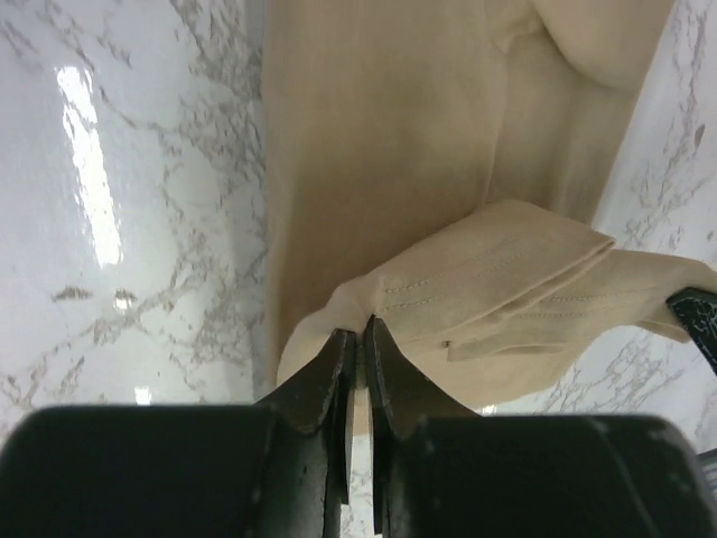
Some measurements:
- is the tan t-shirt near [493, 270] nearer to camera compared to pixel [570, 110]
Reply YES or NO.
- YES
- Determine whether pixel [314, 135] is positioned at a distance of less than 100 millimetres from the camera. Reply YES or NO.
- NO
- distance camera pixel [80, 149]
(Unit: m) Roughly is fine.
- That's 0.16 metres.
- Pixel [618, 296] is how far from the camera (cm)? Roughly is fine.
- I'd say 19 centimetres.
